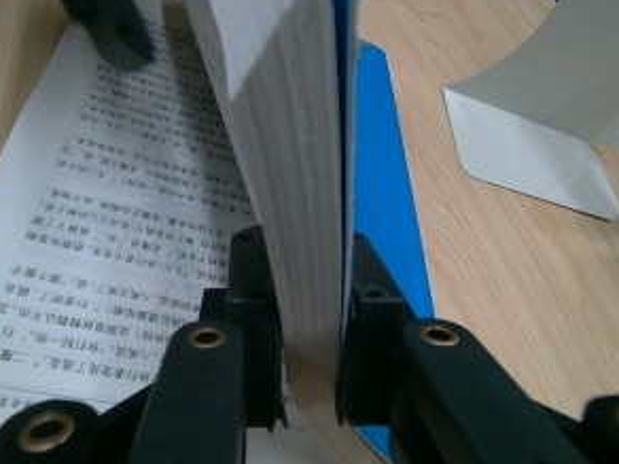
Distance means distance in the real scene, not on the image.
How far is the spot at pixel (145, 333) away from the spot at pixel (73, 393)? 0.028 m or so.
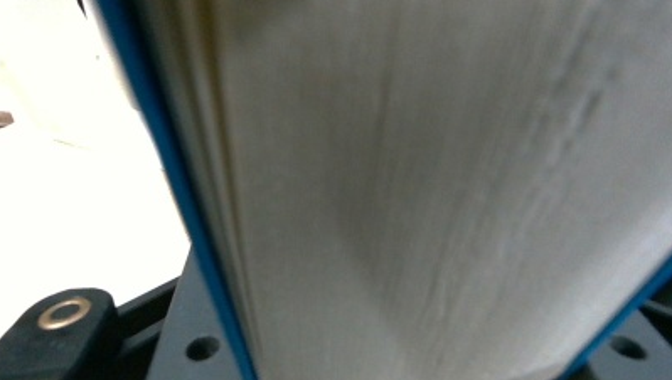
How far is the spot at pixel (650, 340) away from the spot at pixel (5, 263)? 0.296 m or so.
